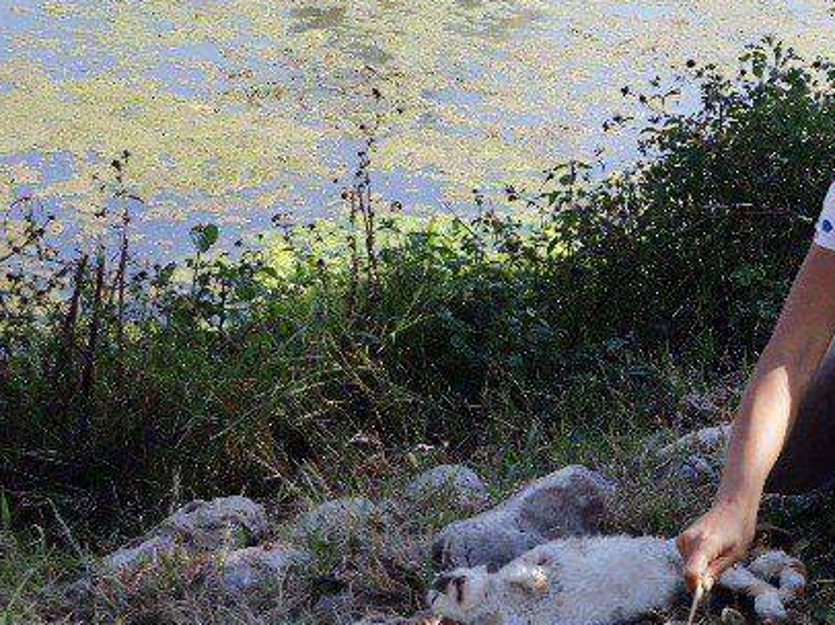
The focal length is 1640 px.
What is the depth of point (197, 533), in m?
3.430
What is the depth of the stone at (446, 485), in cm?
350.4
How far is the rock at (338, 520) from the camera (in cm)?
327.5
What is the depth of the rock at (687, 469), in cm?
347.5
